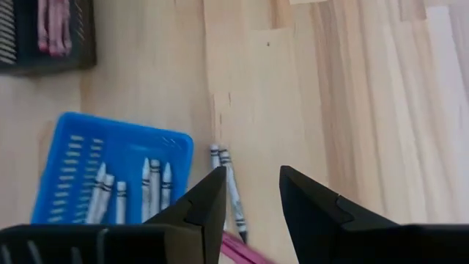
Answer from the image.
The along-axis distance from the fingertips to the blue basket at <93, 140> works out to 106 millimetres.
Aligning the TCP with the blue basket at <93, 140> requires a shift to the left.
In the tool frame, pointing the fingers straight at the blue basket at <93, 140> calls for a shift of 139 millimetres to the left and 27 millimetres down.
